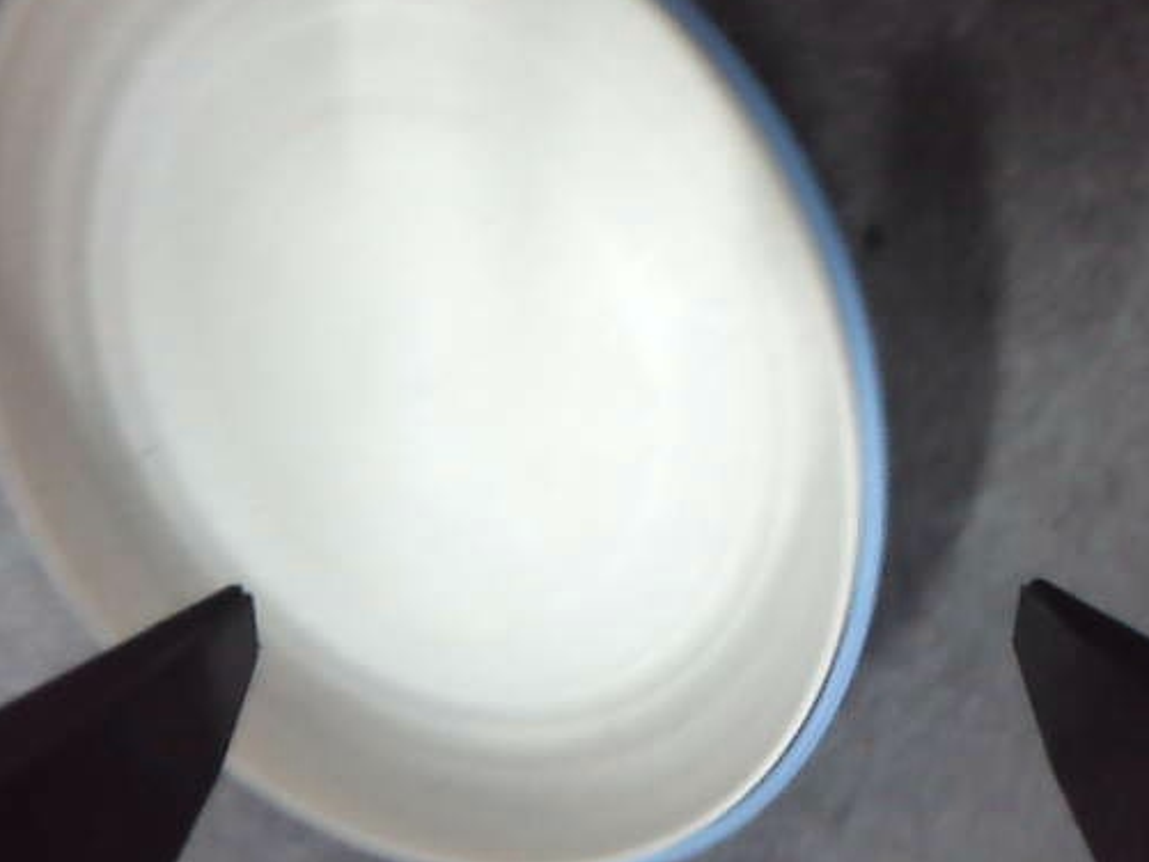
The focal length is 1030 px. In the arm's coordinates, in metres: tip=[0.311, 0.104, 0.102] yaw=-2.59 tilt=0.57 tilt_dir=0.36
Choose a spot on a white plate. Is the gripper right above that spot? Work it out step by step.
White plate: at (404, 296)
Where the gripper would land: (834, 465)
Offset right in the image ≈ -0.100 m
Offset up in the image ≈ 0.017 m
Image right, in the arm's axes = (cos(yaw), sin(yaw)) = (cos(-2.59), sin(-2.59)) = (-0.852, -0.524)
Image up, in the arm's axes = (-sin(yaw), cos(yaw)) = (0.524, -0.852)
Move = offset right × image right + offset up × image up = -0.100 × (-0.852, -0.524) + 0.017 × (0.524, -0.852) = (0.094, 0.038) m
Goal = tip + move = (0.311, 0.104) + (0.094, 0.038) = (0.405, 0.142) m
Length of the move = √(0.094² + 0.038²) = 0.101 m
Lined up (within 0.02 m)? 0.101 ≥ 0.02, so no
